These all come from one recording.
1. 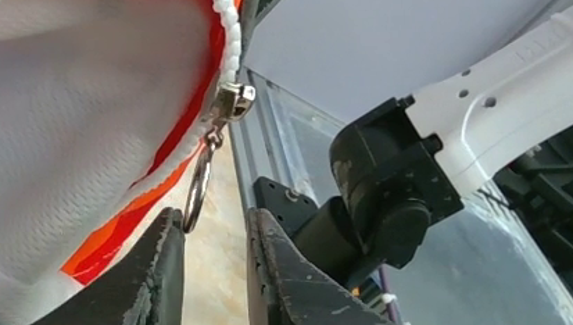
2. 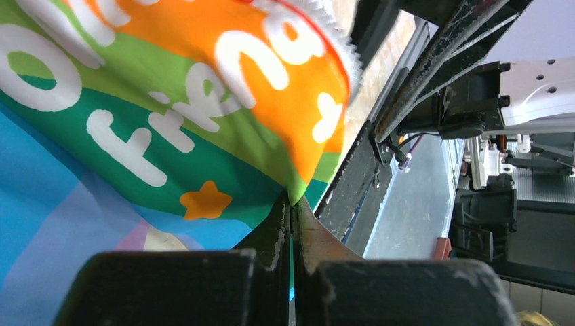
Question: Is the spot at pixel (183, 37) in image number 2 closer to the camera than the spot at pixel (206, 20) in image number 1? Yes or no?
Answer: yes

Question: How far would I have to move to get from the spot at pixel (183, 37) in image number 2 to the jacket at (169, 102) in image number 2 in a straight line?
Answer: 24 mm

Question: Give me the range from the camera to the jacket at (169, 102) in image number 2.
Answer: 101 mm

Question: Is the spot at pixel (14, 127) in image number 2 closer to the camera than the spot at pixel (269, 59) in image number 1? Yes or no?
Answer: yes

